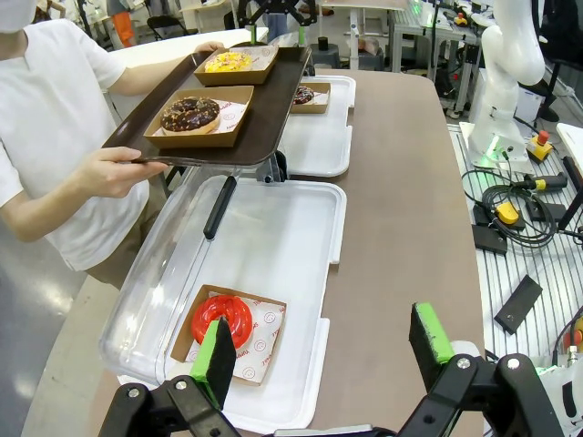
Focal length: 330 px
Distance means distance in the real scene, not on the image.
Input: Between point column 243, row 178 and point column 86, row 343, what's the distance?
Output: 135.7cm.
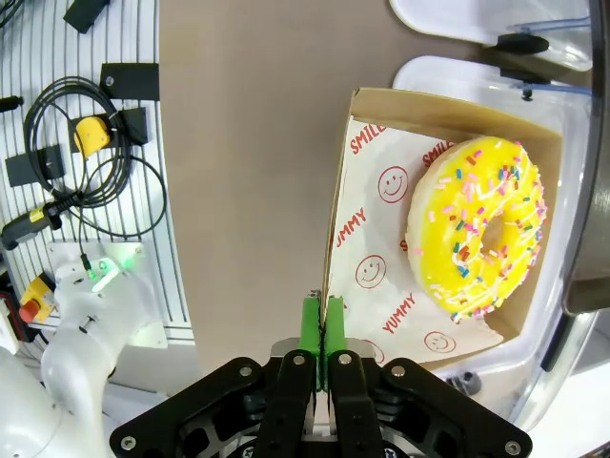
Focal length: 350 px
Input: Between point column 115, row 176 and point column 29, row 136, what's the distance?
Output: 20.0cm.
